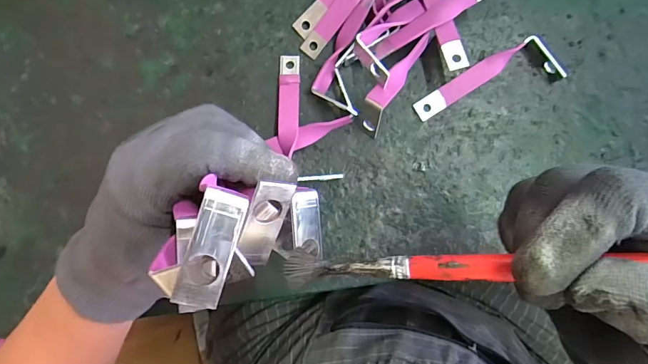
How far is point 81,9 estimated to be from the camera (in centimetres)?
33.9

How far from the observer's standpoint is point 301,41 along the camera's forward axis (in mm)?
326

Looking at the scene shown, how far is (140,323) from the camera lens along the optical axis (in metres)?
0.511

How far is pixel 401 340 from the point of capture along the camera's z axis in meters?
0.348

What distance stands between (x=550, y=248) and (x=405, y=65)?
0.195m

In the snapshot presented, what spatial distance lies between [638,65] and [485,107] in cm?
12.2

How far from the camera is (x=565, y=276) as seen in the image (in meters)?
0.135

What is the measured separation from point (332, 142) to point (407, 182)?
0.068m

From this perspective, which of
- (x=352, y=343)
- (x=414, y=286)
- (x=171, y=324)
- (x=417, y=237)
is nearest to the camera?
(x=417, y=237)

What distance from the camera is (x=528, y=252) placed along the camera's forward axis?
139mm

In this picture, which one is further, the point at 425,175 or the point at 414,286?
the point at 414,286

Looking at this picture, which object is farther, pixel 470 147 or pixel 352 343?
pixel 352 343

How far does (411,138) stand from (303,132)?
0.086 metres

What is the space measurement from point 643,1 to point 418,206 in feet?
0.783

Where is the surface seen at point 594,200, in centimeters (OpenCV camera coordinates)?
(9.1, 0.6, 13.4)

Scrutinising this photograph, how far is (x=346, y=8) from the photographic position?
313 mm

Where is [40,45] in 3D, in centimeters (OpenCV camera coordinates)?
(-23.4, -11.3, 34.0)

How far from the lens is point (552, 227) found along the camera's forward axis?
138 mm

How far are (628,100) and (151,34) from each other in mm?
383

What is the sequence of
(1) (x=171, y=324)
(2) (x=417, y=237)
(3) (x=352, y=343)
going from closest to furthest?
(2) (x=417, y=237) < (3) (x=352, y=343) < (1) (x=171, y=324)

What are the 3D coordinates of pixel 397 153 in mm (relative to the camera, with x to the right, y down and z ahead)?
(59, -23, 321)

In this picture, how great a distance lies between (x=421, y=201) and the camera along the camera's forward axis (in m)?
0.318

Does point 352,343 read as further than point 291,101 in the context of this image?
Yes
